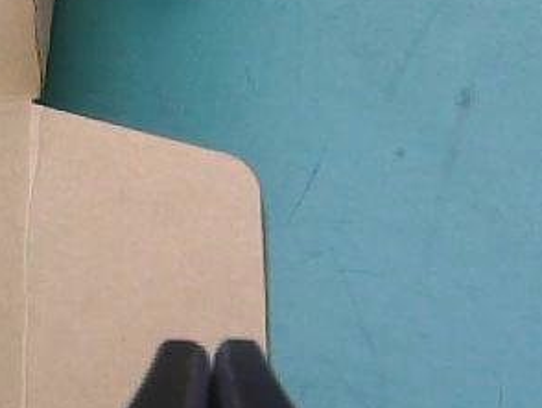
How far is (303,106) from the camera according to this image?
0.402 m

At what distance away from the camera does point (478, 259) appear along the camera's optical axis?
0.376 meters

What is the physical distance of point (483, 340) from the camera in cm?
36.7

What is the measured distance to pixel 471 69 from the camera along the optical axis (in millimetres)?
401

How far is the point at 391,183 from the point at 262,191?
5.4 cm

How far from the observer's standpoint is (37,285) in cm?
38.0

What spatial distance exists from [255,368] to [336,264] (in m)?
0.273

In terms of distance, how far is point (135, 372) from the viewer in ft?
1.206

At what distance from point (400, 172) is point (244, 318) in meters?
0.090

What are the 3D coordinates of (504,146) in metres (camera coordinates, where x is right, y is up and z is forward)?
(0.097, 0.024, 0.390)

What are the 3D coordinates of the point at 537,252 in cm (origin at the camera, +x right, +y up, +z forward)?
(10.6, -1.9, 37.5)

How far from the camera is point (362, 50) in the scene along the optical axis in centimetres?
40.7

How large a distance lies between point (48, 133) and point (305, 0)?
0.132 metres

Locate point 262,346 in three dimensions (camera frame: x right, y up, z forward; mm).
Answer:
(-4, -57, 368)

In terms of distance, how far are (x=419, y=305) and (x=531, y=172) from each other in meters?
0.073

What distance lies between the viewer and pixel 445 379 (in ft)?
1.191

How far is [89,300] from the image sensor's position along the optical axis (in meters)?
0.377

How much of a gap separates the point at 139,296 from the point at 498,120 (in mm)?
168
